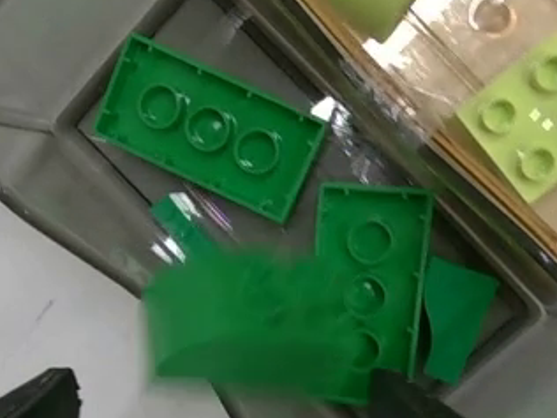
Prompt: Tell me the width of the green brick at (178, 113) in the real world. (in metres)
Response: 0.03

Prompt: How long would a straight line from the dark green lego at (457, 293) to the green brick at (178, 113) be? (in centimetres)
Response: 9

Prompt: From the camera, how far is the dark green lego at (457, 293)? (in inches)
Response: 8

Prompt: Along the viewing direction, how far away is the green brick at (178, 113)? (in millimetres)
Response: 200

